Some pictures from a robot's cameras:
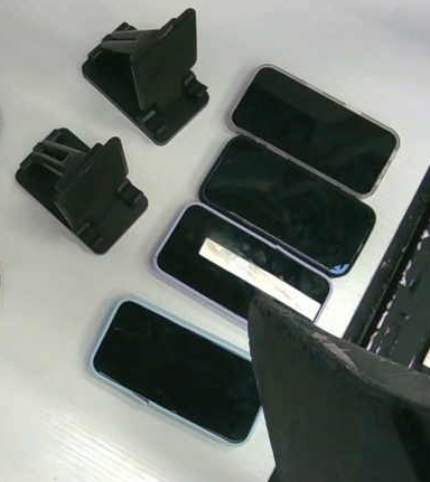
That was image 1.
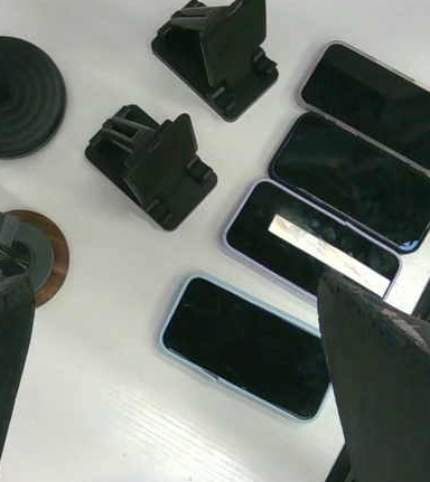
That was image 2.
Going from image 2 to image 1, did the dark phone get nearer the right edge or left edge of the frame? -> left edge
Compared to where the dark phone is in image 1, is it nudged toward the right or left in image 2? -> right
